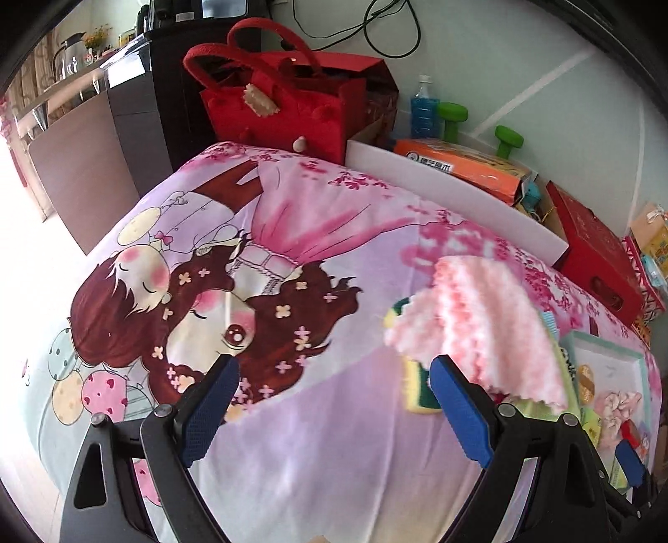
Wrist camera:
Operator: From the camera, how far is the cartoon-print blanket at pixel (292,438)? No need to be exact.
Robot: Roughly 16cm.
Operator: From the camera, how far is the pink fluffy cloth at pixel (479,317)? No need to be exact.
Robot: Roughly 14cm.
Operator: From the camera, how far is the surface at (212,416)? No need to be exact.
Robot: Roughly 8cm.
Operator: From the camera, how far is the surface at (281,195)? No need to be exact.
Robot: Roughly 30cm.
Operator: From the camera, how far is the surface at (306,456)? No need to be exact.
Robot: Roughly 15cm.
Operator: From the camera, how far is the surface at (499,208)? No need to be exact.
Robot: Roughly 31cm.
